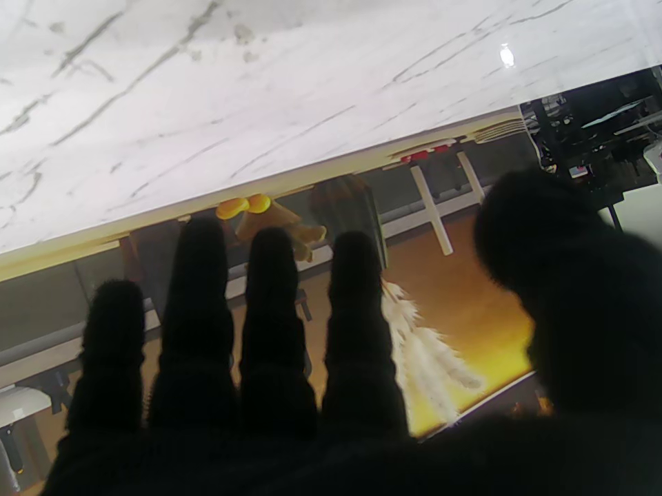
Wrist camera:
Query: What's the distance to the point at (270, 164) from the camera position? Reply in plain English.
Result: About 329 millimeters from the camera.
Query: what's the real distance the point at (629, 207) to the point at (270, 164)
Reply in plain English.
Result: 3463 millimeters
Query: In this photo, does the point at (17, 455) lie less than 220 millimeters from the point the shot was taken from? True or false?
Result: false
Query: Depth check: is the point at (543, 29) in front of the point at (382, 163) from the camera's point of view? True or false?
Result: true
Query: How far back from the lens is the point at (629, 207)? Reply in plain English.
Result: About 2999 millimeters.
